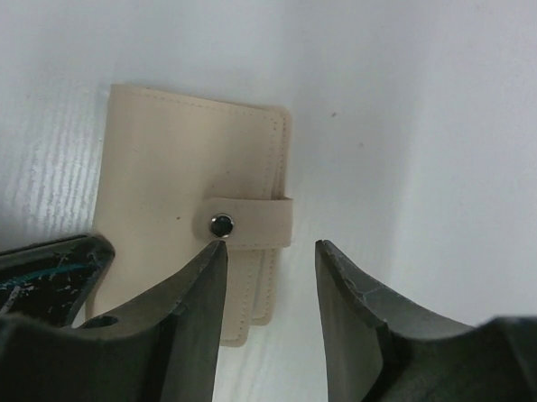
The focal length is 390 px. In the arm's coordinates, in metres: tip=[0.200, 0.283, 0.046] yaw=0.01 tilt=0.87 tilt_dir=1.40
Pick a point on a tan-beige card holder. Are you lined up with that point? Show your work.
Tan-beige card holder: at (192, 184)
Spot straight below the gripper: (259, 238)
Gap right in the picture ≈ -0.029 m
Gap up in the picture ≈ 0.024 m
Picture right, in the arm's axes = (cos(yaw), sin(yaw)) = (cos(0.01), sin(0.01)) = (1.000, 0.010)
Picture up, in the arm's axes = (-sin(yaw), cos(yaw)) = (-0.010, 1.000)
Move = gap right × picture right + gap up × picture up = -0.029 × (1.000, 0.010) + 0.024 × (-0.010, 1.000) = (-0.029, 0.024) m
New position = tip + move = (0.200, 0.283) + (-0.029, 0.024) = (0.171, 0.307) m
Length of the move = √((-0.029)² + 0.024²) = 0.038 m
Lined up (within 0.02 m)? 0.038 ≥ 0.02, so no
